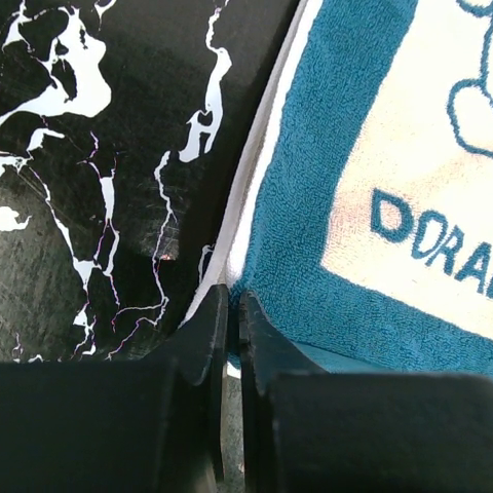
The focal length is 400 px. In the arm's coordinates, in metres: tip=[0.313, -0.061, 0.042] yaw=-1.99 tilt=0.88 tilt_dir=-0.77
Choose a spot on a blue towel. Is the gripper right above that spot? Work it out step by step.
Blue towel: pixel (395, 226)
Spot straight below the gripper: (225, 297)
Error right in the image ≈ 0.098 m
Error up in the image ≈ 0.029 m
Image right, in the arm's axes = (cos(yaw), sin(yaw)) = (cos(-1.99), sin(-1.99)) = (-0.407, -0.913)
Image up, in the arm's axes = (-sin(yaw), cos(yaw)) = (0.913, -0.407)
Move = error right × image right + error up × image up = 0.098 × (-0.407, -0.913) + 0.029 × (0.913, -0.407) = (-0.013, -0.101) m
New position = tip + move = (0.313, -0.061) + (-0.013, -0.101) = (0.300, -0.162) m
Distance to move = √((-0.013)² + (-0.101)²) = 0.102 m
Lined up (within 0.02 m)? 0.102 ≥ 0.02, so no
